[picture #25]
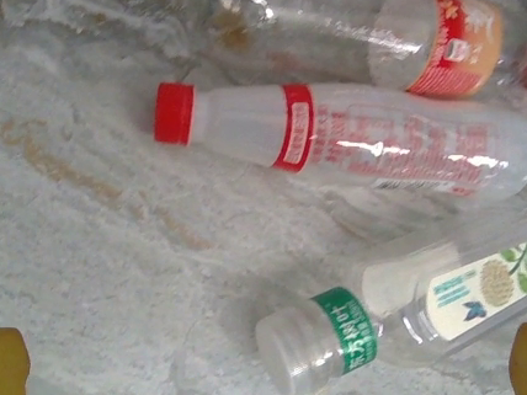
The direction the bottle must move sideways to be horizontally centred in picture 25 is left.
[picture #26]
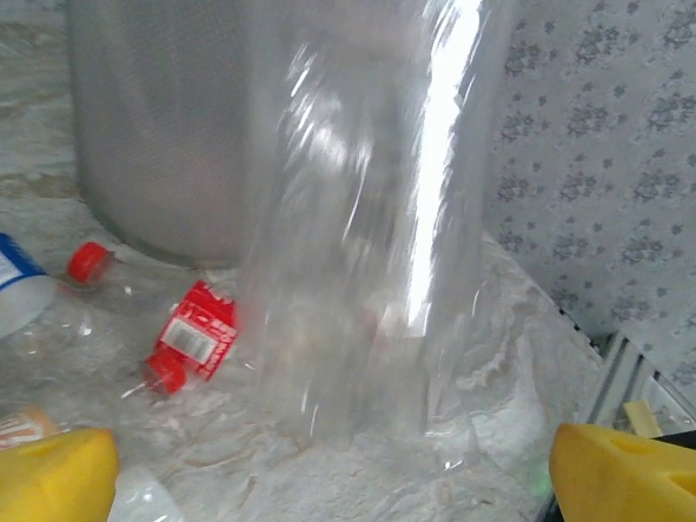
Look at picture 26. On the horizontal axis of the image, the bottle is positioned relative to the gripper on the left.
